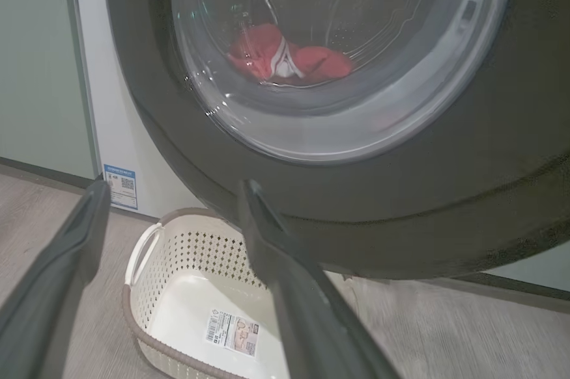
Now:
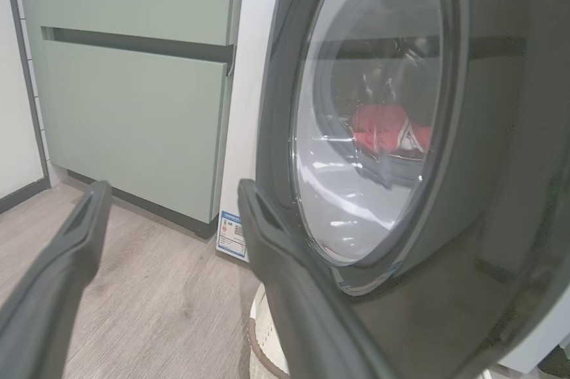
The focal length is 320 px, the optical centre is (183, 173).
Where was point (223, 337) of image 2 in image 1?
[116, 301]
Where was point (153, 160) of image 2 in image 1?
[15, 114]
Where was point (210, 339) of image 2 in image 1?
[102, 305]
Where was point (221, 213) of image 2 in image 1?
[104, 167]
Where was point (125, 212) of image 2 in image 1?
[3, 179]
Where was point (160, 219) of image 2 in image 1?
[47, 182]
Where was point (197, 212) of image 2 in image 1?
[80, 169]
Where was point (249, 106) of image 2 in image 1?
[105, 36]
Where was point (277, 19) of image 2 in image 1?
out of view
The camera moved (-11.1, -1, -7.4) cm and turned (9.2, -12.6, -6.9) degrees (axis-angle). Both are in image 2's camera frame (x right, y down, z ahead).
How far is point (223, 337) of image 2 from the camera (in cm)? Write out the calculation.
Match in image 1: (116, 301)
Lens distortion: small
Corrected for the turn = (116, 301) rotated by (-9.2, 12.6, 6.9) degrees = (166, 355)
Shift in x = 166 − 223 = -57 px
Pixels from centre = 166 − 183 = -17 px
Depth = (focal length × move right − pixels from centre × move ahead) ÷ shift = (320 × (-11.1) − (-17) × (-7.4)) ÷ (-57) = (-3552 − 125.8) ÷ (-57) = -3677.8 ÷ (-57) = 64.5 cm
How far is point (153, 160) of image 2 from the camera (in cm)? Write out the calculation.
Match in image 1: (15, 114)
Lens distortion: small
Corrected for the turn = (15, 114) rotated by (-9.2, 12.6, 6.9) degrees = (103, 155)
Shift in x = 103 − 153 = -50 px
Pixels from centre = 103 − 183 = -80 px
Depth = (focal length × move right − pixels from centre × move ahead) ÷ shift = (320 × (-11.1) − (-80) × (-7.4)) ÷ (-50) = (-3552 − 592) ÷ (-50) = -4144 ÷ (-50) = 82.9 cm
